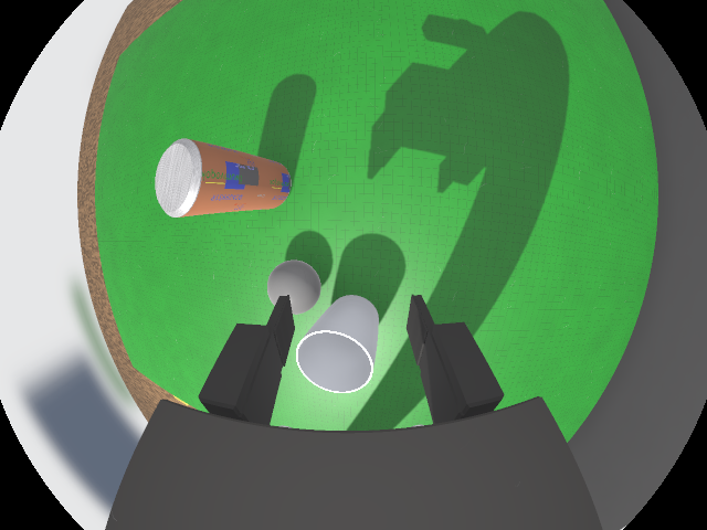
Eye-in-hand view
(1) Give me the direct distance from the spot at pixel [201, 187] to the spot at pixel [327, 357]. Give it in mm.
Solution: 188 mm
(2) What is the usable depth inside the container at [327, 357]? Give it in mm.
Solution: 82 mm
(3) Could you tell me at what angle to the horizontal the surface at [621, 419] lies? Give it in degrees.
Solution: 90°
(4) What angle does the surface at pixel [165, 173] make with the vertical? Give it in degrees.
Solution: 90°
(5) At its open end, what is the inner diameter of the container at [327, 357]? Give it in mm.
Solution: 62 mm
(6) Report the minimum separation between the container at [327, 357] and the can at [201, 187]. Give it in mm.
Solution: 116 mm
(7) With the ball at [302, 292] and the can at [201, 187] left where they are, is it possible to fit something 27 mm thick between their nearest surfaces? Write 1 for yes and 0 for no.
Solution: 1
